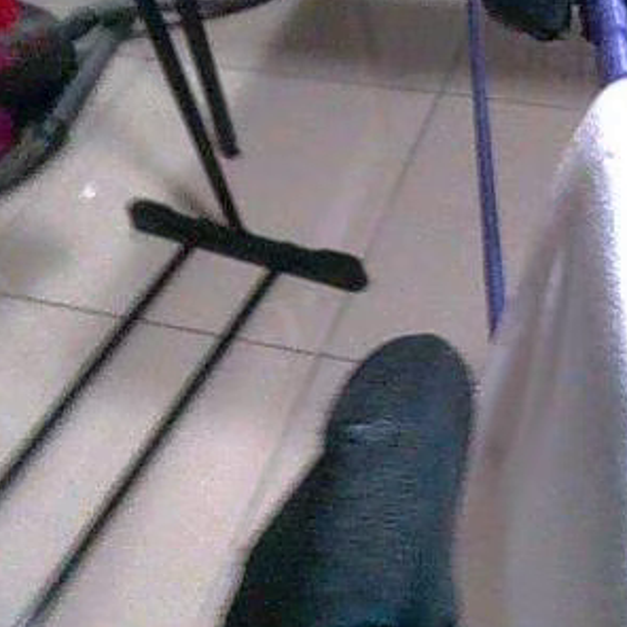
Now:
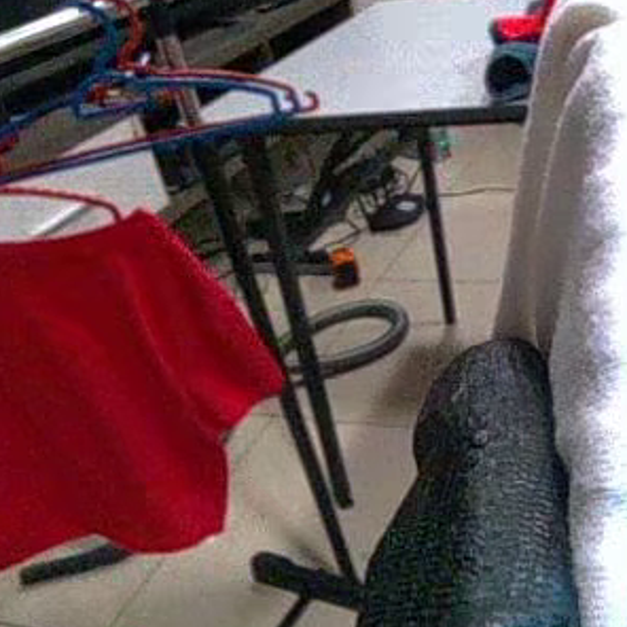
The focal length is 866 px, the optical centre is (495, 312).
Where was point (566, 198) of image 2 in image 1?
moved
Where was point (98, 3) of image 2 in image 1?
out of view
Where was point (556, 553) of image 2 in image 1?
on the gripper
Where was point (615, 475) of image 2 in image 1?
moved
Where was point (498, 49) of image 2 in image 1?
out of view
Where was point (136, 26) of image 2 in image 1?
out of view
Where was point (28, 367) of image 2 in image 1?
out of view
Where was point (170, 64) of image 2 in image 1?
out of view
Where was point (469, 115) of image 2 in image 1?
out of view
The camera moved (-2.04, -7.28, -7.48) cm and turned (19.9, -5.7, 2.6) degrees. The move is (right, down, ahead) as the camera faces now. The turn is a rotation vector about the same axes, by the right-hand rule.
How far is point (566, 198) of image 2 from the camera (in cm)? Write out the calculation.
In image 1: it moved, so can't triangulate
Estimated depth ~ 7.5 cm
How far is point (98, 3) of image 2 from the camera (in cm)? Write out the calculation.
In image 1: out of view, so can't triangulate
Estimated depth ~ 79.1 cm
